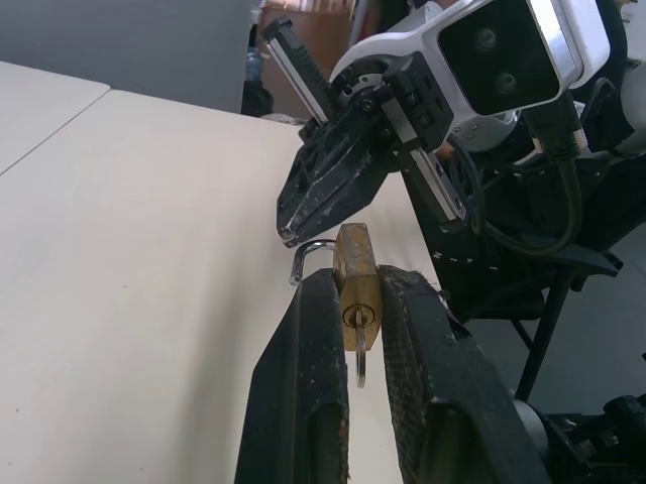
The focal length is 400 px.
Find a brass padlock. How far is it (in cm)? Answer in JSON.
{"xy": [357, 276], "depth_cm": 9.5}
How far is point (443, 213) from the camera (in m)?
0.177
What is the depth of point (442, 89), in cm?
15.5
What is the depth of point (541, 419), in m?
0.400
